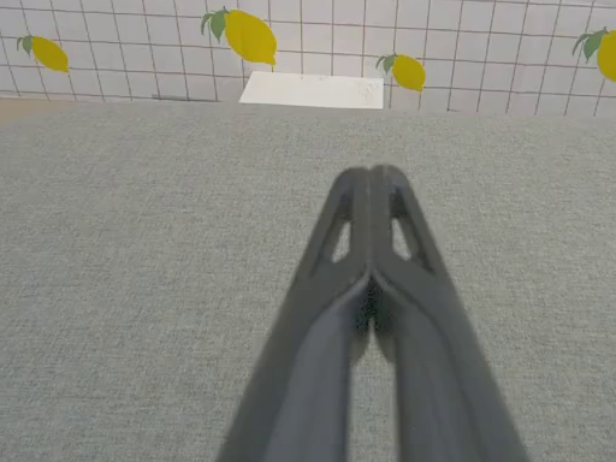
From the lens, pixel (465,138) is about 41 cm away.
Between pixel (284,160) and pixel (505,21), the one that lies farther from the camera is pixel (505,21).
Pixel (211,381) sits 27 cm from the camera.
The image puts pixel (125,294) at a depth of 31 cm.
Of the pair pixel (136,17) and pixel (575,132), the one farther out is pixel (136,17).
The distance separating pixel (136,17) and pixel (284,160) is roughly 66 cm.
